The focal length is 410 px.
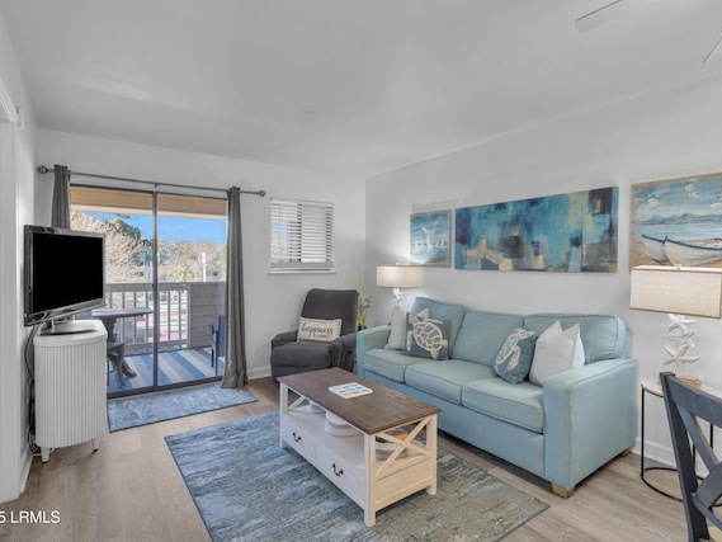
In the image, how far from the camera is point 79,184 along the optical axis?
3.75 meters

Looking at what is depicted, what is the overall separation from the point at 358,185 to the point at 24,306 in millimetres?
3830

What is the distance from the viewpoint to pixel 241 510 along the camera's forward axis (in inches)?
86.9

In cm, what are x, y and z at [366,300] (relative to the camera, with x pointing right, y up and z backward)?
(7, -39, -540)

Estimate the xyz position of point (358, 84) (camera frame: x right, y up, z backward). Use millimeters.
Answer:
(-15, 1219, -2659)

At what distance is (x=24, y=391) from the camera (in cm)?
270

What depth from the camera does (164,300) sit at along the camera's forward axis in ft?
13.8

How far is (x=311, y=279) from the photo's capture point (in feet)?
16.7

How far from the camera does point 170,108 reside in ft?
10.1

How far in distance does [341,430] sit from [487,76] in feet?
7.80

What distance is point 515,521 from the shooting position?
2110 millimetres

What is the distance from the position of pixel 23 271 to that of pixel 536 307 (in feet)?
12.1

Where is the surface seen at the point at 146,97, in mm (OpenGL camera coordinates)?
(-1499, 1216, -2863)

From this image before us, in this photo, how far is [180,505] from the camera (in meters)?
2.26

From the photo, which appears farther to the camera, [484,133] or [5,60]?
[484,133]

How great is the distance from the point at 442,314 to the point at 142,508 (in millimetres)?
2756

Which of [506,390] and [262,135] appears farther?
[262,135]

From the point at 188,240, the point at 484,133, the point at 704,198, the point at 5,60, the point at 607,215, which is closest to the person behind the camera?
the point at 5,60

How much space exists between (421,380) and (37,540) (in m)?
2.39

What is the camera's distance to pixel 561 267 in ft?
10.6

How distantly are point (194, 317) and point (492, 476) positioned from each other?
333 centimetres

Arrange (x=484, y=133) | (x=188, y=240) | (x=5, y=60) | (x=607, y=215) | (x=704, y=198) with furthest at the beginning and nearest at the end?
(x=188, y=240) → (x=484, y=133) → (x=607, y=215) → (x=704, y=198) → (x=5, y=60)

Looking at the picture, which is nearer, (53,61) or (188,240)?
(53,61)
